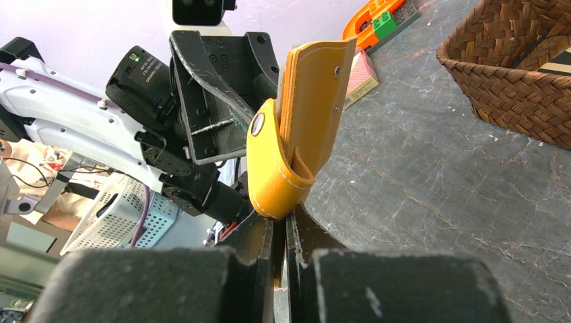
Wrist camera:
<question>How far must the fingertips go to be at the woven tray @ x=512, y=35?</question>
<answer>24.9 centimeters</answer>
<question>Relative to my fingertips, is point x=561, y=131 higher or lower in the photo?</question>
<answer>higher</answer>
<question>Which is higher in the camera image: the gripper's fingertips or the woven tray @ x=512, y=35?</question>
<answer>the woven tray @ x=512, y=35</answer>
